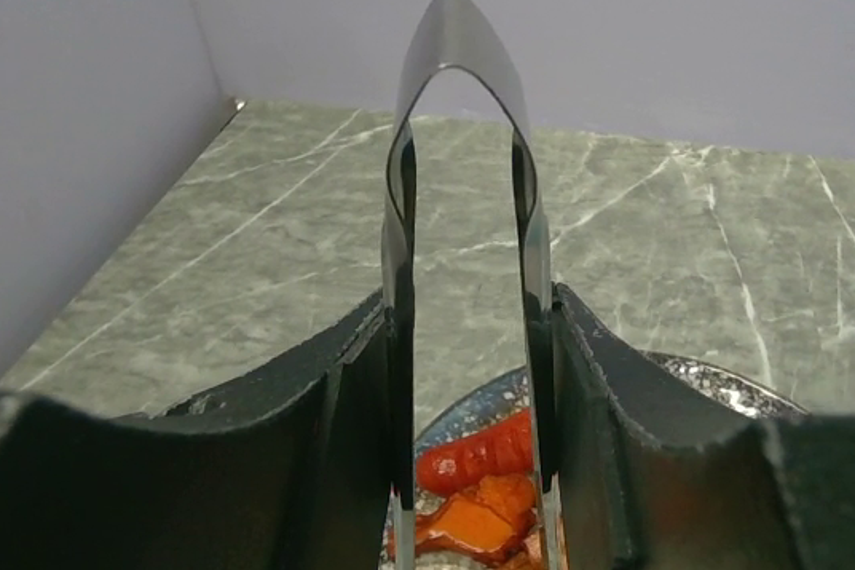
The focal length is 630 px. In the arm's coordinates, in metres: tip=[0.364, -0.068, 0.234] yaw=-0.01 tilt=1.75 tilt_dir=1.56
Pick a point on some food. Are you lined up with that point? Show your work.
Food: pixel (500, 451)
Going straight down, the gripper lands: below the image
Error right in the image: about 0.007 m
Error up in the image: about 0.060 m
Image right, in the arm's axes = (cos(yaw), sin(yaw)) = (cos(-0.01), sin(-0.01)) = (1.000, -0.010)
Image up, in the arm's axes = (-sin(yaw), cos(yaw)) = (0.010, 1.000)
Move = error right * image right + error up * image up = 0.007 * (1.000, -0.010) + 0.060 * (0.010, 1.000) = (0.008, 0.060) m
Goal = tip + move = (0.364, -0.068) + (0.008, 0.060) = (0.372, -0.008) m
Distance to move = sqrt(0.008^2 + 0.060^2) = 0.061 m
Lined up (within 0.02 m)? 0.061 >= 0.02, so no
